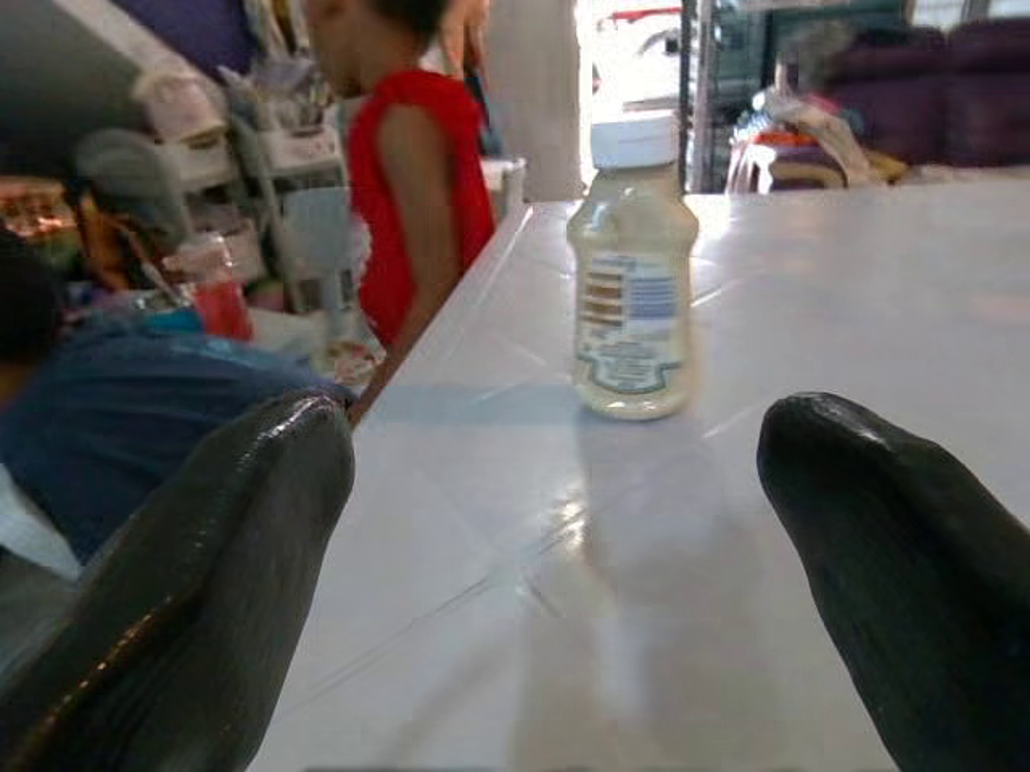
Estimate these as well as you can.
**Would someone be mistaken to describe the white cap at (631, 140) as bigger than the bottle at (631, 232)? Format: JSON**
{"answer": "yes"}

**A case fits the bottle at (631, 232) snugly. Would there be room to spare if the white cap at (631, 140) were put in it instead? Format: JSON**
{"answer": "yes"}

